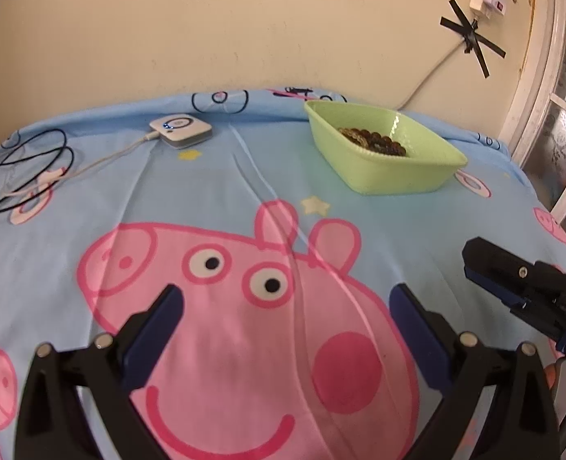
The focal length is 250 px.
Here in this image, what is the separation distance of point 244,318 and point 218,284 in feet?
0.10

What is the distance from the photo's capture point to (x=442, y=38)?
0.945ft

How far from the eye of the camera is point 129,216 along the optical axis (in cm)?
18.6

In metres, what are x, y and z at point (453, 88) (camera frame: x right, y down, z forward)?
(0.351, -0.286, 0.366)

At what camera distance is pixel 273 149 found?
0.28 metres

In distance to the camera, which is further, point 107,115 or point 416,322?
point 107,115

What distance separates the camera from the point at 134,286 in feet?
0.47

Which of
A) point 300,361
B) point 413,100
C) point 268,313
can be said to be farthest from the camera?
point 413,100

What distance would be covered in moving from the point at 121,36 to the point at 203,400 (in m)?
0.44

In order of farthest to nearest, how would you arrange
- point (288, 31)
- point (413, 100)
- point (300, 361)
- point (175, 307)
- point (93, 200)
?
point (413, 100), point (288, 31), point (93, 200), point (300, 361), point (175, 307)

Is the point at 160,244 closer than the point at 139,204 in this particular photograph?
Yes

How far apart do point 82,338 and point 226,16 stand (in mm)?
395

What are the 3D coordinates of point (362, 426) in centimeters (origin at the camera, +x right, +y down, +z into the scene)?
(4.2, 10.5, 9.8)

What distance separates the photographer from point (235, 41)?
0.28 m

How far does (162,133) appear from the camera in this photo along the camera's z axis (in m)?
0.28

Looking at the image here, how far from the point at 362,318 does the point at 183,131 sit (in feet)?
0.93

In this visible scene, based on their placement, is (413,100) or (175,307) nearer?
(175,307)

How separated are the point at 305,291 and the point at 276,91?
0.957 ft

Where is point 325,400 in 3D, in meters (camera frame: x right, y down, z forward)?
(0.022, 0.091, 0.110)

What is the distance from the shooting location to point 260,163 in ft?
0.86

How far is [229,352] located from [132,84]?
15.33 inches

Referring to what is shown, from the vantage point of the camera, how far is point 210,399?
4.13 inches

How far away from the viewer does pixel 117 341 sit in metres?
0.07
